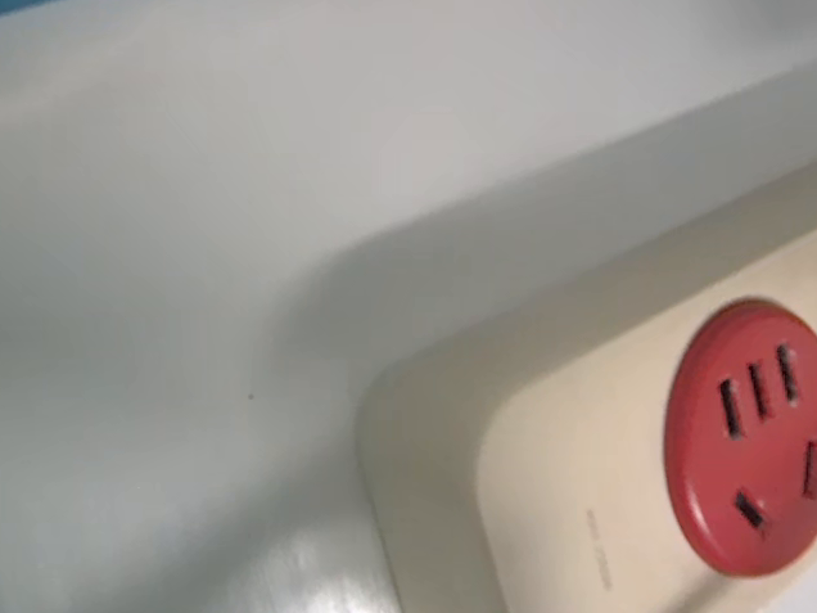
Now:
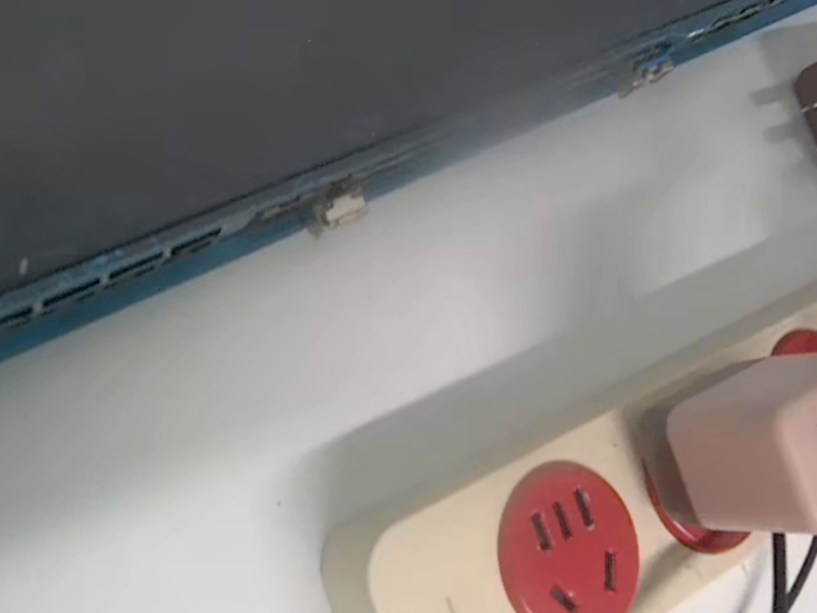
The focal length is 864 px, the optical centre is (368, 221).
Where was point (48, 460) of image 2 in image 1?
out of view
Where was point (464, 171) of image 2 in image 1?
out of view
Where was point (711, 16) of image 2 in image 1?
out of view
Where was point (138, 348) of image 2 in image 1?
[5, 98]
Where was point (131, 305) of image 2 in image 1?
out of view
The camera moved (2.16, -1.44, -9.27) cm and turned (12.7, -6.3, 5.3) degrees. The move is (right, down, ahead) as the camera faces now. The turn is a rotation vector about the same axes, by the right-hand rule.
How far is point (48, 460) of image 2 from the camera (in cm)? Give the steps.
Match in image 1: out of view, so can't triangulate
Depth ≈ 19.0 cm
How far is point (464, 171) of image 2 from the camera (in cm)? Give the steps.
Match in image 1: out of view, so can't triangulate
Depth ≈ 24.9 cm
